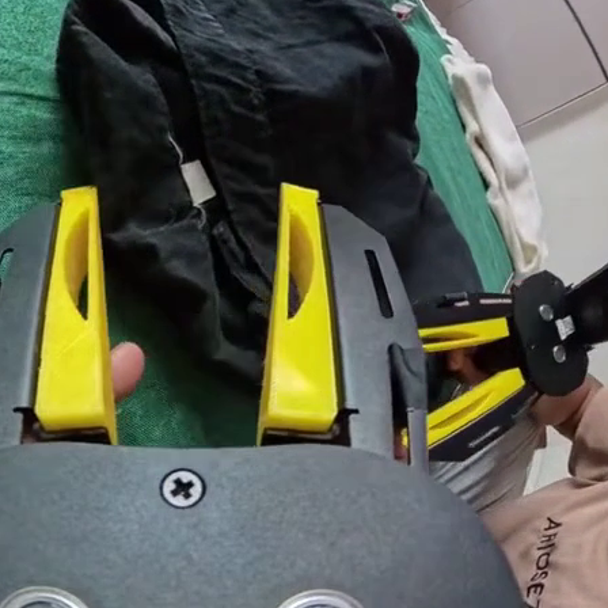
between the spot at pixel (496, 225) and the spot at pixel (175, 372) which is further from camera Looks like the spot at pixel (496, 225).
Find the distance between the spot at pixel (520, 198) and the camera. 75.2 centimetres from the camera.
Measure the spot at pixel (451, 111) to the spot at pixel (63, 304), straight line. About 73.9 centimetres, straight-line.
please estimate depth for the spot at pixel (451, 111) 63.8 centimetres.
